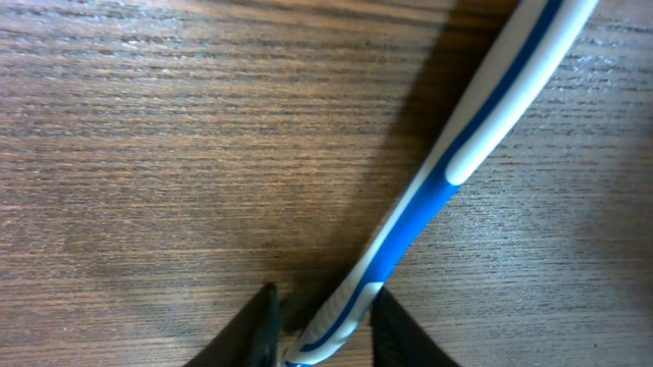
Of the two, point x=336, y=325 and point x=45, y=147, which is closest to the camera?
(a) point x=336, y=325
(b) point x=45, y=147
b
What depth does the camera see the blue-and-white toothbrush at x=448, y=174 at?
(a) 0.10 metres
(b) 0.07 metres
b
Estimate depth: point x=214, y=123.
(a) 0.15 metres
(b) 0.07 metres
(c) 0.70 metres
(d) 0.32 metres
b
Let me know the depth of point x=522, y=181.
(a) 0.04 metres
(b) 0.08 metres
b
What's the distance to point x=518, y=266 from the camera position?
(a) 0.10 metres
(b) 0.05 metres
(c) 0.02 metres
a
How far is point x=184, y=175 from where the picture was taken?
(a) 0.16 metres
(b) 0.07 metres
b
